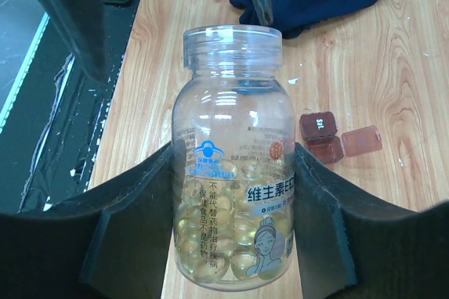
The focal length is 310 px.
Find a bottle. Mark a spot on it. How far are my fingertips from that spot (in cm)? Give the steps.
Where the fingertips would meet: at (235, 150), depth ≈ 14.9 cm
Bottle: at (233, 123), depth ≈ 10.4 cm
Ahead = object depth - fingertip depth = 10.4 - 14.9 = -4.5 cm
Right of the fingertips ≈ 0.1 cm
Down from the fingertips ≈ -1.5 cm
Distance = √(ahead² + right² + down²) = √((-4.5)² + 0.1² + (-1.5)²) = 4.7 cm
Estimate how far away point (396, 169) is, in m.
0.35
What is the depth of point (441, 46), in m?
0.42
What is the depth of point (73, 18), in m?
0.14
